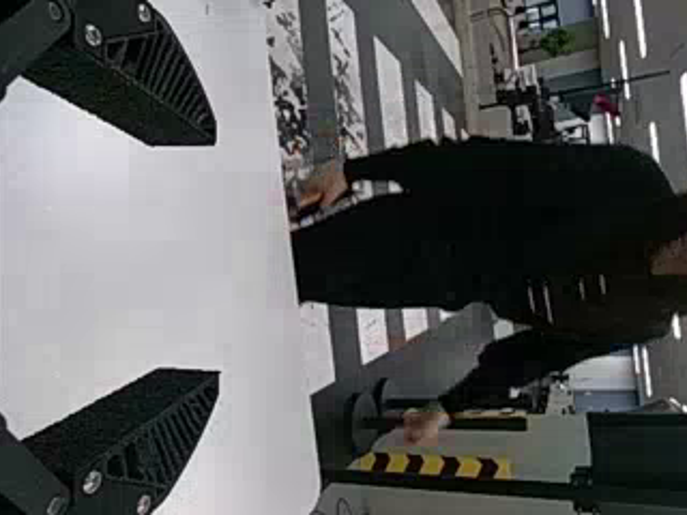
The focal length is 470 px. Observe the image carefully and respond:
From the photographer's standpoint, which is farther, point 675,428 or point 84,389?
point 675,428

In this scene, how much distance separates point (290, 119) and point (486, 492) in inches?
70.17

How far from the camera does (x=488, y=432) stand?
103.40 inches

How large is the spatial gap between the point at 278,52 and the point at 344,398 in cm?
174.7

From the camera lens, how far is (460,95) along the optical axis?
19.652 feet

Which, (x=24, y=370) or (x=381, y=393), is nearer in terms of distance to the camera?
(x=24, y=370)

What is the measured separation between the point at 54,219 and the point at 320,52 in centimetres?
243.6

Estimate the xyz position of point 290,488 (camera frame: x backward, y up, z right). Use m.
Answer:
(-0.717, -0.351, -0.078)

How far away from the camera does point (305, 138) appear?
7.783 ft

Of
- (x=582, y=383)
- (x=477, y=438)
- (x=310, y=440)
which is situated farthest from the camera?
(x=582, y=383)

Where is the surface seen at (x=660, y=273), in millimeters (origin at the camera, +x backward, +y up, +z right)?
(-706, -26, 511)

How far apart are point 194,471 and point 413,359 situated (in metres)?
2.969

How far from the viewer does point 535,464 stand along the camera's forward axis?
2175 millimetres

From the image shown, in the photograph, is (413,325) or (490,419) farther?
(413,325)

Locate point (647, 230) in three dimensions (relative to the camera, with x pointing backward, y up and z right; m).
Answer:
(-0.708, 0.044, 0.490)

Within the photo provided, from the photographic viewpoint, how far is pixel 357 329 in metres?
2.667

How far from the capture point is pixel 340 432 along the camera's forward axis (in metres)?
2.365

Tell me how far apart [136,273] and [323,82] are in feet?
7.541

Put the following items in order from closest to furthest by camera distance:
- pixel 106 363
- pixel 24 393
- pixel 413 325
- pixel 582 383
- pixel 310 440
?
pixel 24 393 < pixel 106 363 < pixel 310 440 < pixel 413 325 < pixel 582 383

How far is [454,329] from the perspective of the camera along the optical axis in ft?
14.832

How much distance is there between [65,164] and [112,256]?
98mm

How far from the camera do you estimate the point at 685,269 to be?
676 millimetres

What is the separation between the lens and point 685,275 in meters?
0.680
